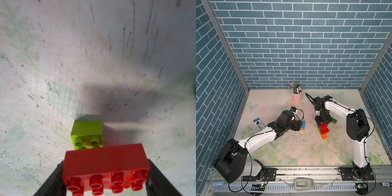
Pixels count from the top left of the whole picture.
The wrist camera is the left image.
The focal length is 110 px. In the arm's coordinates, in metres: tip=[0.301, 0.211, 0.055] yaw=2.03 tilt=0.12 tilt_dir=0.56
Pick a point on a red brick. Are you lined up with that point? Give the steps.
Red brick: at (105, 162)
Spot straight below the gripper: (104, 164)
Error right in the picture ≈ 0.002 m
Error up in the picture ≈ 0.018 m
Picture right, in the arm's axes = (cos(yaw), sin(yaw)) = (cos(2.03), sin(2.03)) = (-0.443, 0.896)
Picture up, in the arm's axes = (-sin(yaw), cos(yaw)) = (-0.896, -0.443)
Move = error right · picture right + error up · picture up = 0.002 · (-0.443, 0.896) + 0.018 · (-0.896, -0.443) = (-0.017, -0.006) m
New position = tip + move = (0.301, 0.211) + (-0.017, -0.006) = (0.284, 0.205) m
Distance to move = √((-0.017)² + (-0.006)²) = 0.018 m
Lined up (within 0.02 m)? 0.018 < 0.02, so yes
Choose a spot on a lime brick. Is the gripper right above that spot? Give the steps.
Lime brick: at (86, 131)
Spot straight below the gripper: (104, 164)
Error right in the picture ≈ -0.017 m
Error up in the picture ≈ 0.008 m
Picture right, in the arm's axes = (cos(yaw), sin(yaw)) = (cos(2.03), sin(2.03)) = (-0.443, 0.896)
Picture up, in the arm's axes = (-sin(yaw), cos(yaw)) = (-0.896, -0.443)
Move = error right · picture right + error up · picture up = -0.017 · (-0.443, 0.896) + 0.008 · (-0.896, -0.443) = (0.000, -0.019) m
New position = tip + move = (0.301, 0.211) + (0.000, -0.019) = (0.301, 0.192) m
Distance to move = √(0.000² + (-0.019)²) = 0.019 m
Lined up (within 0.02 m)? 0.019 < 0.02, so yes
